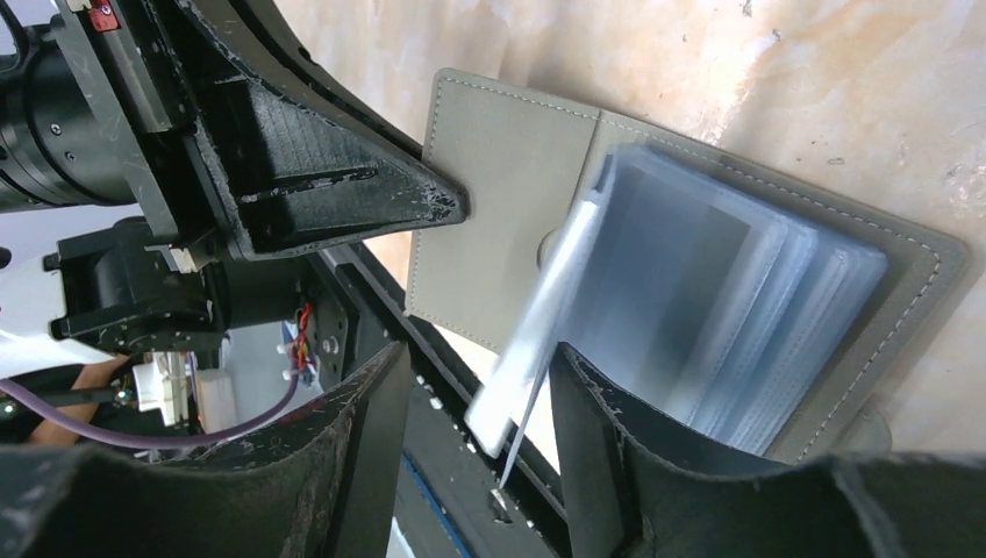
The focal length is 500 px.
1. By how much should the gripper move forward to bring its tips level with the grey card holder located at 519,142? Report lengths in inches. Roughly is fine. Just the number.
3
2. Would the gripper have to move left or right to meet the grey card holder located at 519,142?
right
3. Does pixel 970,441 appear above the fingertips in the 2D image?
no
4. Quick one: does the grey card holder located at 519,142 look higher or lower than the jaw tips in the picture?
higher
